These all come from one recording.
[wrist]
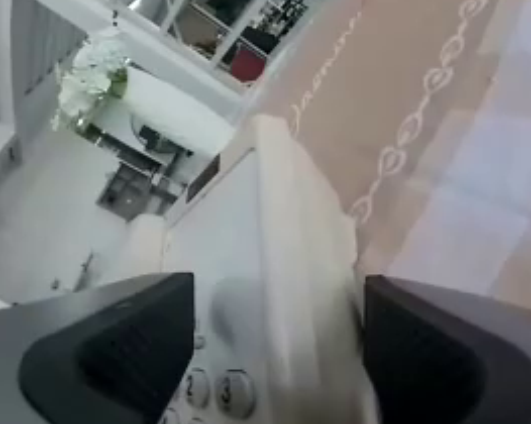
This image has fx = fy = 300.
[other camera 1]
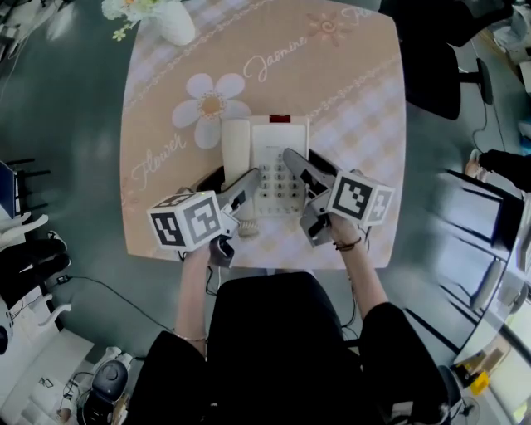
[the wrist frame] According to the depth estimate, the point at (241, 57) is 2.30 m from the camera.
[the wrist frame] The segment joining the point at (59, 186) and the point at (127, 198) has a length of 1.14 m.
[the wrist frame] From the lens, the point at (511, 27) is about 0.10 m away.
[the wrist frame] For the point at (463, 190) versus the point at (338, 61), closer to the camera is the point at (463, 190).
